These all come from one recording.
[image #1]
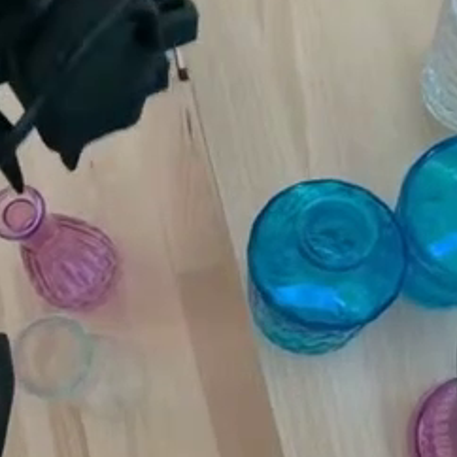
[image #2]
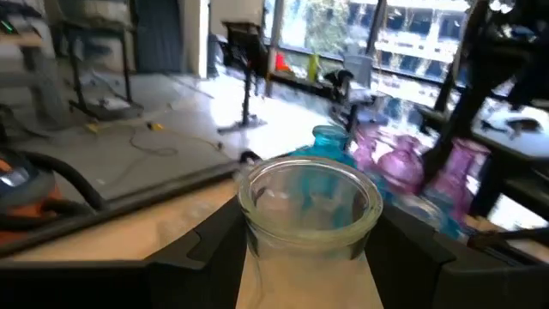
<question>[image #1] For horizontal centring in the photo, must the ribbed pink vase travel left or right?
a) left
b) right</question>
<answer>b)</answer>
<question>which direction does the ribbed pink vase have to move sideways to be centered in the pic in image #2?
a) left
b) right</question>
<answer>a)</answer>
